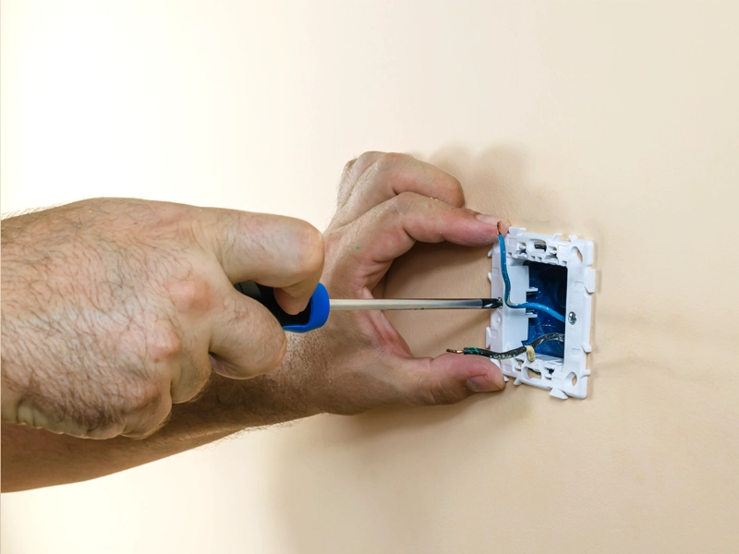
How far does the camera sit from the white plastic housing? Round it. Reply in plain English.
The white plastic housing sits about 20 inches away.

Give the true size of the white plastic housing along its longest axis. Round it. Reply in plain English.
About 3 inches.

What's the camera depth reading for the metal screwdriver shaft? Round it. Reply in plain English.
Somewhere near 19 inches.

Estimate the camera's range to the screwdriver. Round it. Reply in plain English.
Its depth is about 18 inches.

